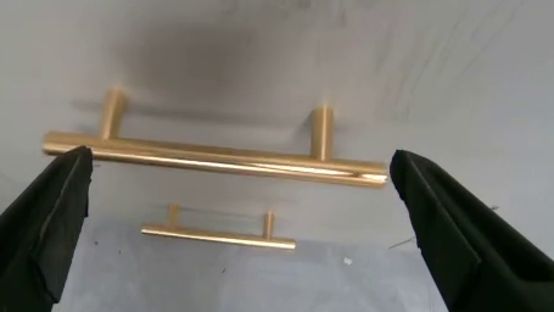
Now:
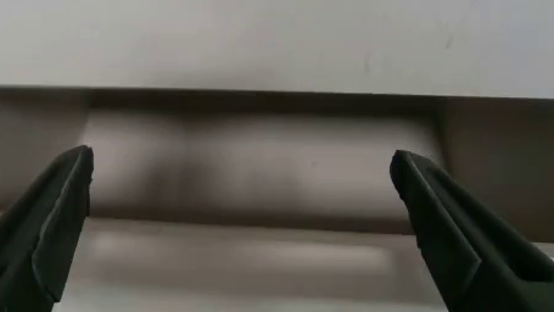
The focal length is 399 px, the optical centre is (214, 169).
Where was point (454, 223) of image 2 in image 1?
on the gripper
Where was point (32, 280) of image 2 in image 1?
on the gripper
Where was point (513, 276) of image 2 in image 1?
on the gripper
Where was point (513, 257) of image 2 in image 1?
on the gripper
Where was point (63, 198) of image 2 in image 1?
on the gripper
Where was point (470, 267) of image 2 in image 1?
on the gripper
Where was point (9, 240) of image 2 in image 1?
on the gripper
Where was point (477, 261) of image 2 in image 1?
on the gripper
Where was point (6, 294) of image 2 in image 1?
on the gripper
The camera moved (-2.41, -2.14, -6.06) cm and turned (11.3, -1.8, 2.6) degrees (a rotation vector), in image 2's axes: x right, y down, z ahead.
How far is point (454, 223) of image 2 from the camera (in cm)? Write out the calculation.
Same point in image 1: it moves with the camera, so can't triangulate
Depth by eye ≈ 9.5 cm
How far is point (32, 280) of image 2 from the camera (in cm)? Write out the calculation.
Same point in image 1: it moves with the camera, so can't triangulate
Depth by eye ≈ 8.4 cm
